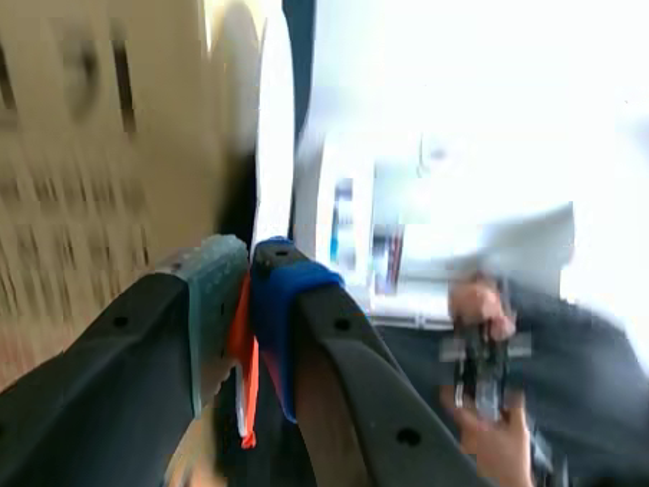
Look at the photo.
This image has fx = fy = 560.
Is point (x=345, y=62) in excess of 3 m from the lens? -> No
Which is nearest the camera out of point (x=322, y=105) and point (x=296, y=277)? -> Point (x=296, y=277)
Camera-wise, point (x=297, y=362) or point (x=543, y=72), which is closer? -> Point (x=297, y=362)
Would you say point (x=530, y=134) lies more than 2 m from where the camera is? -> Yes
Give me the depth of point (x=648, y=242). -> Approximately 2.45 m
Estimate how far point (x=322, y=105) lies from point (x=345, y=62) in the physical scene. -> Approximately 0.39 m
What's the 3D distance point (x=543, y=72) to point (x=297, y=362)? -> Approximately 2.28 m
